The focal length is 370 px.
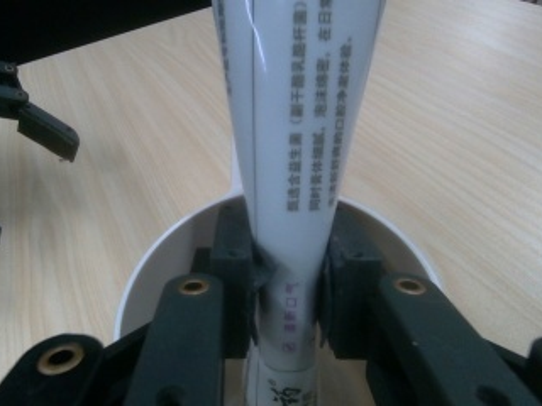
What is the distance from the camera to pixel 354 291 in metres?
0.074

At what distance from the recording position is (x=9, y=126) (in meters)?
0.324

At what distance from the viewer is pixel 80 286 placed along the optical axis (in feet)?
0.673

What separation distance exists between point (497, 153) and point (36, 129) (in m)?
0.308

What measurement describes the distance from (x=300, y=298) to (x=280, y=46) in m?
0.050

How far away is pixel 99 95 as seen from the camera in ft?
1.145

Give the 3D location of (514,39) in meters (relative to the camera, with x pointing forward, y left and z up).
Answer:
(0.368, -0.232, 0.157)

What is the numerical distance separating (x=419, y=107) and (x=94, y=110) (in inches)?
11.20

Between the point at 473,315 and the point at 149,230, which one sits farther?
the point at 149,230

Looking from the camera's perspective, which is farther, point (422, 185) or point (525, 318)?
point (422, 185)

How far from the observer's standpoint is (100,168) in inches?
10.84

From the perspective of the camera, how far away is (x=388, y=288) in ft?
0.229

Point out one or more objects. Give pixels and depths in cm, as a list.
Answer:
- toothpaste tube (305, 170): 6.4 cm

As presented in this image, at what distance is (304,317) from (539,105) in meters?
0.306

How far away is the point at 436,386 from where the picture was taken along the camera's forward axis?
0.049 metres

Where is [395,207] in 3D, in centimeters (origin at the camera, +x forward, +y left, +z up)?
(23.2, -7.6, -0.3)

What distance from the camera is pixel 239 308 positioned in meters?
0.073

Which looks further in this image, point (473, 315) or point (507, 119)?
point (507, 119)
